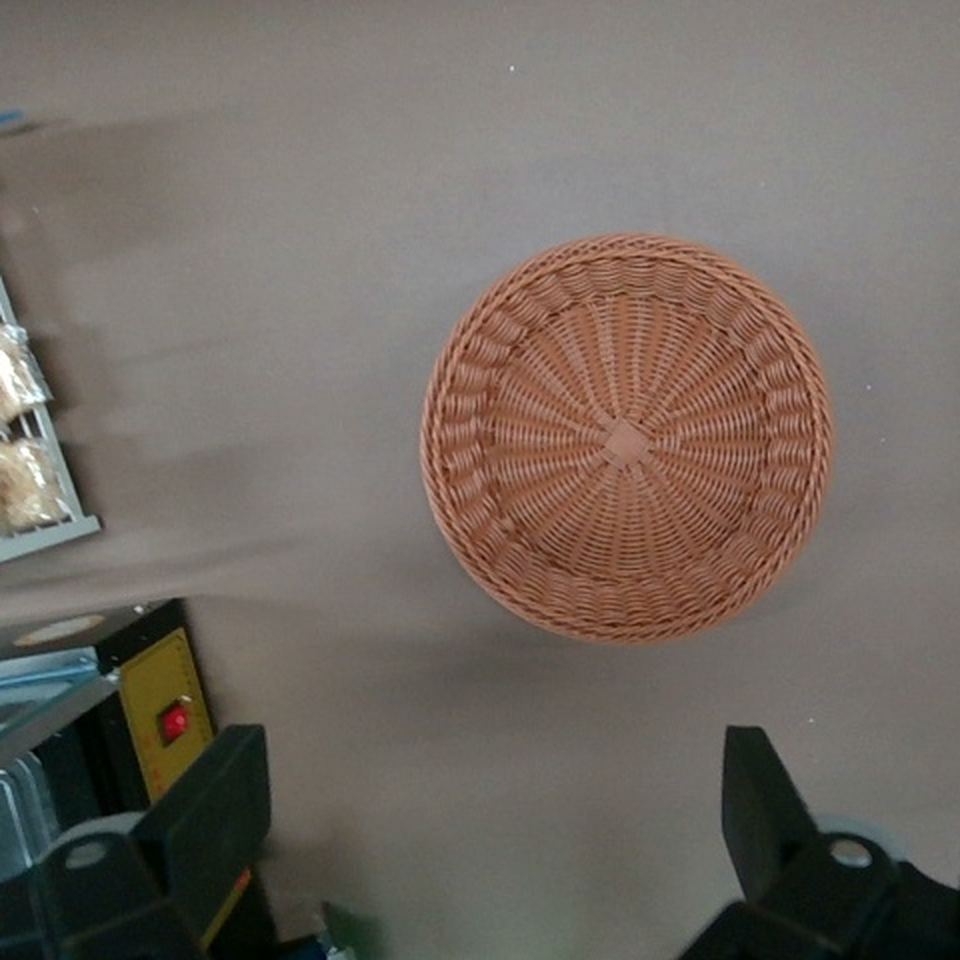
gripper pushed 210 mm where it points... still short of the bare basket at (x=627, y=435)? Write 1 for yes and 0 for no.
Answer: 1
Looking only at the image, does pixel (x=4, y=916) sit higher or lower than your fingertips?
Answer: lower
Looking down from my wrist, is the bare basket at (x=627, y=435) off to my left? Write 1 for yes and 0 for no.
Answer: 0
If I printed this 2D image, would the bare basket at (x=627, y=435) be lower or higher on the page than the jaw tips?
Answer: higher
